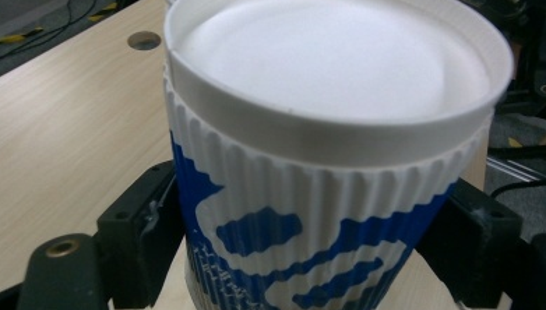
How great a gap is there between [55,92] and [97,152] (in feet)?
0.381

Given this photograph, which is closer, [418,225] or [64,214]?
[418,225]

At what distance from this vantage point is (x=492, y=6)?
0.604 feet

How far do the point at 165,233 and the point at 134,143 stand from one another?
308 mm

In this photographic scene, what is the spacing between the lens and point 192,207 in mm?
67

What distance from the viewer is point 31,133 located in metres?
0.336

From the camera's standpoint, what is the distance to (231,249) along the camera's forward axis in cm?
6.4

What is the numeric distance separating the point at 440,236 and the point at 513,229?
1.5cm

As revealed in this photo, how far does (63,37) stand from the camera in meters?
1.403

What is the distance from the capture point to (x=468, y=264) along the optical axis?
7.0cm

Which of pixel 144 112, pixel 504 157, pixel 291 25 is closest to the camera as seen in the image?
pixel 291 25

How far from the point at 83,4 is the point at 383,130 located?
79.13 inches

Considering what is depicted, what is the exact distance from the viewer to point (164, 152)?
34.8 centimetres

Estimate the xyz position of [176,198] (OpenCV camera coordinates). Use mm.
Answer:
(-26, 12, 81)

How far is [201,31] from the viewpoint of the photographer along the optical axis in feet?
0.228

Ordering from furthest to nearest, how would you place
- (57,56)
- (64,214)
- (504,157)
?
(504,157), (57,56), (64,214)

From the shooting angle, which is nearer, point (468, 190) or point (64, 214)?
point (468, 190)

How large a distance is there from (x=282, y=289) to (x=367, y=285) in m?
0.019

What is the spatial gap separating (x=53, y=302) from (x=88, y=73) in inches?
17.10

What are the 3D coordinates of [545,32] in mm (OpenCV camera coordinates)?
(149, -67, 171)

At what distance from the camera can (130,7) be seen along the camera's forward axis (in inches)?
19.86

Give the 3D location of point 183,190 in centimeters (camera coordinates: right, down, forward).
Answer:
(-2.0, 0.8, 6.7)

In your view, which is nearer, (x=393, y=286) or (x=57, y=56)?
(x=393, y=286)
